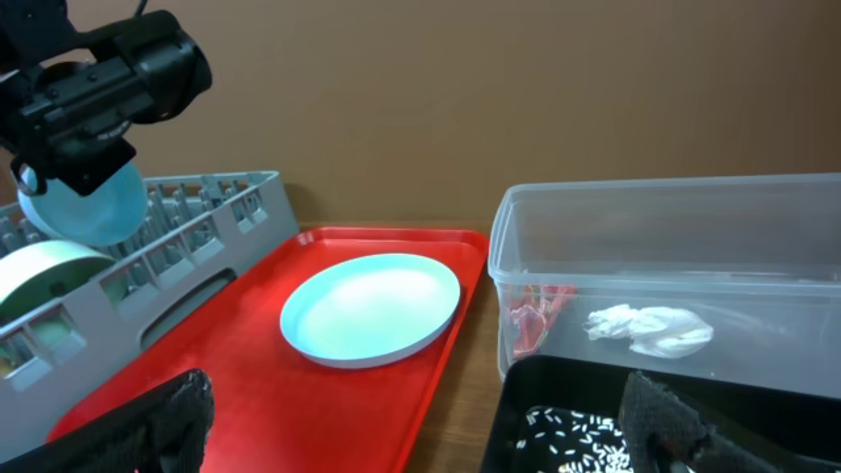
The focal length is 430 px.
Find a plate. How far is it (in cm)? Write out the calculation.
Position in the image: (369, 310)
Endpoints: (283, 333), (459, 289)
Apparent span = √((459 - 283)² + (333 - 289)²) = 181 px
Physical span ≈ 18.3 cm
Depth = focal length × physical span / apparent span = 430 × 18.3 / 181 = 43.5 cm
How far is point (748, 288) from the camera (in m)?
0.25
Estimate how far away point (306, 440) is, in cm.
31.5
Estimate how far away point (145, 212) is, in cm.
46.4
